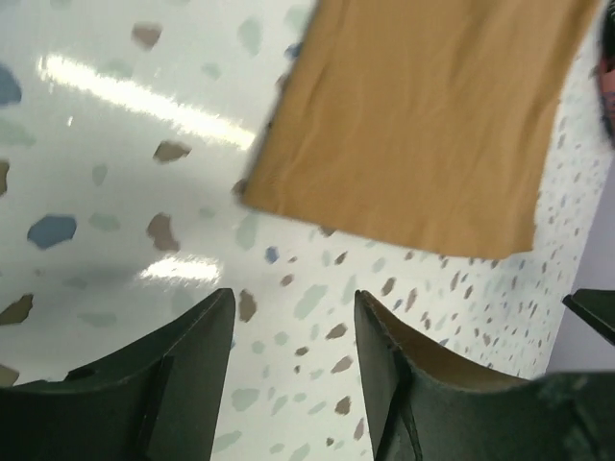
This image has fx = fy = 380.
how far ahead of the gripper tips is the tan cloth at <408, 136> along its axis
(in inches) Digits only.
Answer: 5.7
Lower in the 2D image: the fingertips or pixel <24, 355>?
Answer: pixel <24, 355>
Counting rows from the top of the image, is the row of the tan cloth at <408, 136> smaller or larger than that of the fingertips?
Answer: smaller
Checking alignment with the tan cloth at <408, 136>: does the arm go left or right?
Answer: right
